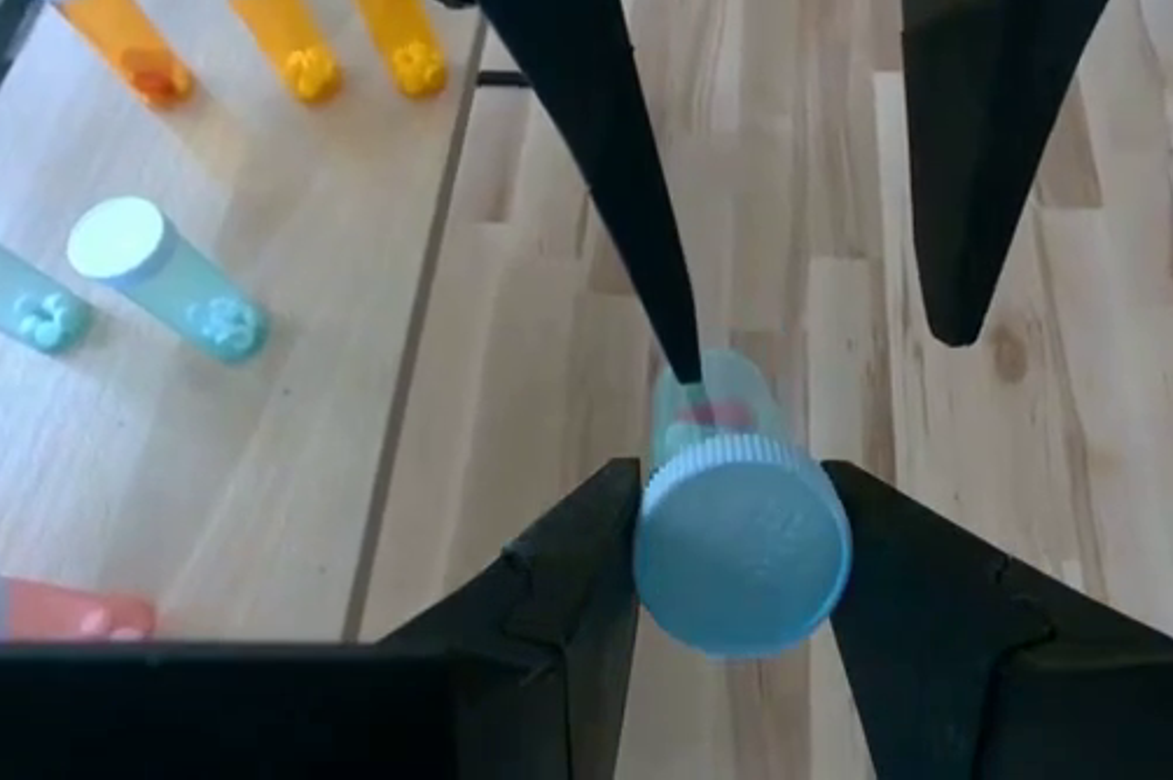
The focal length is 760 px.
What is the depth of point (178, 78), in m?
0.302
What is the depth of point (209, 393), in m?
0.255
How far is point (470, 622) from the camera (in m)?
0.061
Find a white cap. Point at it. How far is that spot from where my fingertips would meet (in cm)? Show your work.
Where the fingertips would meet: at (743, 498), depth ≈ 11.0 cm
White cap: at (744, 526), depth ≈ 8.7 cm
Forward = object depth - fingertip depth = 8.7 - 11.0 = -2.3 cm
Right of the fingertips ≈ -0.2 cm
Down from the fingertips ≈ -0.1 cm
Distance = sqrt(forward^2 + right^2 + down^2) = sqrt((-2.3)^2 + (-0.2)^2 + (-0.1)^2) = 2.3 cm
